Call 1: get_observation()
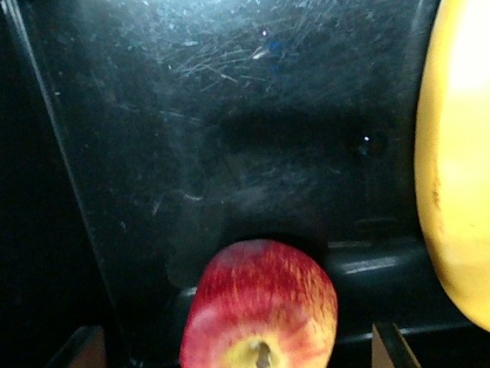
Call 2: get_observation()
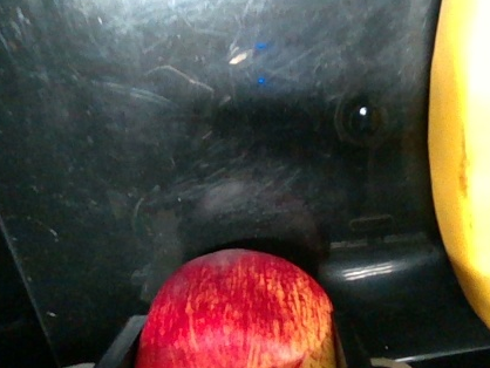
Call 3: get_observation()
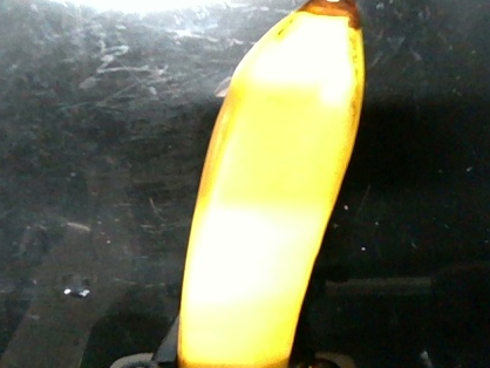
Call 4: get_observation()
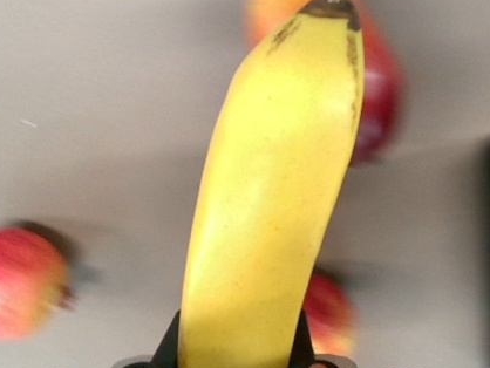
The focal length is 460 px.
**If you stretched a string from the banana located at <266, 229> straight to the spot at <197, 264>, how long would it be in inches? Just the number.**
0.9

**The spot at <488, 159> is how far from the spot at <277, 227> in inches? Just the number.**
8.7

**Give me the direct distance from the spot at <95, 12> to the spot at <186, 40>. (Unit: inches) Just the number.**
2.2

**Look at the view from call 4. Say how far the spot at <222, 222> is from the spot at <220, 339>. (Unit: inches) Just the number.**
1.3

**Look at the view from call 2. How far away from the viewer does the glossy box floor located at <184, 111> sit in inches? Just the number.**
6.6

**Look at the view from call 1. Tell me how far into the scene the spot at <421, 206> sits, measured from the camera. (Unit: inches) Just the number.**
7.9

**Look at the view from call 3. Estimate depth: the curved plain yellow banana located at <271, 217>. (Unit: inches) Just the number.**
4.4

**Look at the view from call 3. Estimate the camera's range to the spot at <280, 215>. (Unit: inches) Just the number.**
4.4

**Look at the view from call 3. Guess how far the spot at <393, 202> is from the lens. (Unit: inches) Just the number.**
5.8

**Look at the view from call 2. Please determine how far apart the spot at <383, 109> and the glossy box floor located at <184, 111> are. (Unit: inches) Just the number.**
2.9

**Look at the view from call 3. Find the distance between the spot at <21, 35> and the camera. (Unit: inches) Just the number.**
5.4

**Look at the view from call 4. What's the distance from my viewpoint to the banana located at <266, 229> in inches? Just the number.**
4.5

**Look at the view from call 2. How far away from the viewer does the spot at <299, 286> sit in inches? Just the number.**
6.0

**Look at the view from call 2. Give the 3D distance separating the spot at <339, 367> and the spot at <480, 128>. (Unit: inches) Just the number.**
3.3

